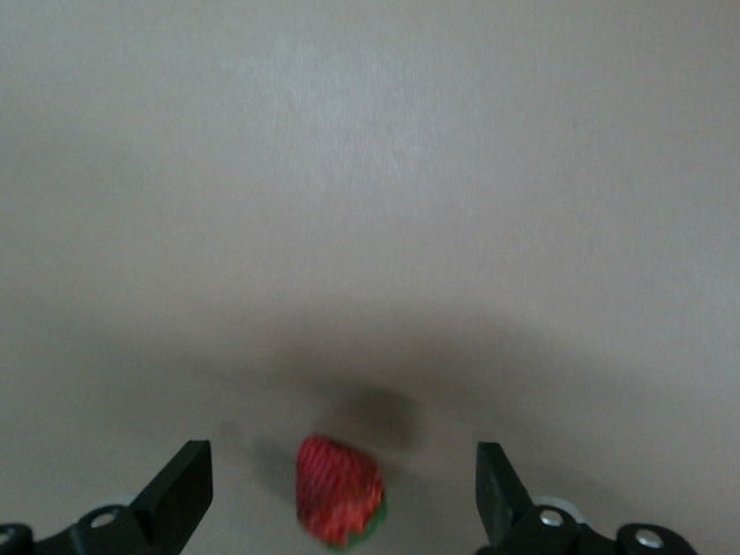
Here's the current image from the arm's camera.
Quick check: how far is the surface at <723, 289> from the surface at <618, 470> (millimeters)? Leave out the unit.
76
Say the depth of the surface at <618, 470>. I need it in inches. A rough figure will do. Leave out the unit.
7
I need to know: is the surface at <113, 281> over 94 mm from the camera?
Yep.
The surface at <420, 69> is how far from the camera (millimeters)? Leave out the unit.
159
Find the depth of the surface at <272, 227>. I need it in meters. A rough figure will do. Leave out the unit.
0.17
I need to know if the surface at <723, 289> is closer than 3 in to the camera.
Nope.
